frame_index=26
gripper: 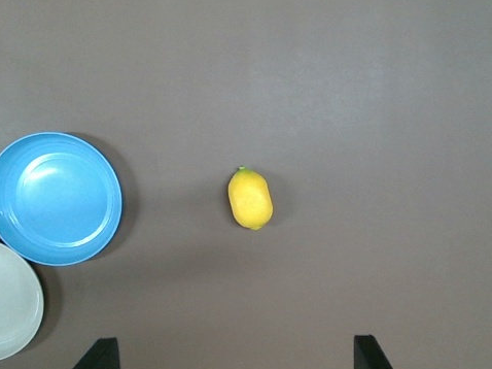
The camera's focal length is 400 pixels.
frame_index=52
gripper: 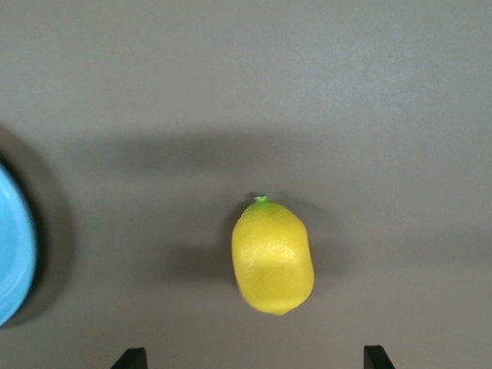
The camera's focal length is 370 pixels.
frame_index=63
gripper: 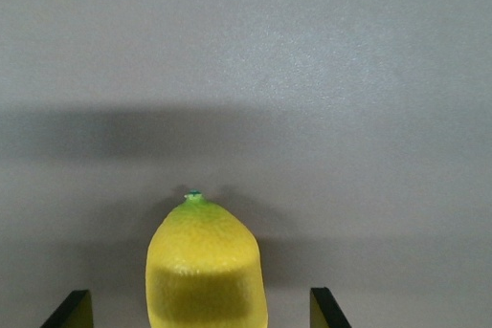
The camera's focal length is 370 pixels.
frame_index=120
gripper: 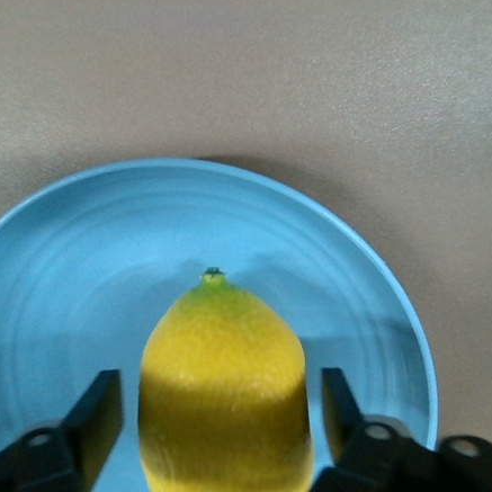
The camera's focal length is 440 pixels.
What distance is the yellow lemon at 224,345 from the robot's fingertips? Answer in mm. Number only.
35

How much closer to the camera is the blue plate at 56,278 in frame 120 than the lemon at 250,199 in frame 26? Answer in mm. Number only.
368

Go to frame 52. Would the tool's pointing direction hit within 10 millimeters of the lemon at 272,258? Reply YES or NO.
NO

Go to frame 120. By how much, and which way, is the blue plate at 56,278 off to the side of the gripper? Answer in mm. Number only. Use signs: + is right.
-71

